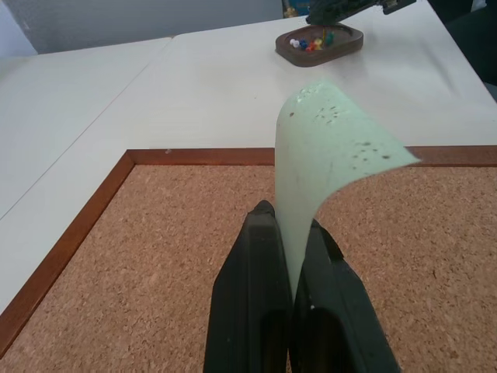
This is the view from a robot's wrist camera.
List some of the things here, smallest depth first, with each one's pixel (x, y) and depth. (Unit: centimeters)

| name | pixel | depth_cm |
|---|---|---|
| cork board | [135, 293] | 16.3 |
| brown wooden tray | [347, 40] | 33.8 |
| colorful push pin | [329, 38] | 34.8 |
| colorful push pin | [318, 43] | 35.3 |

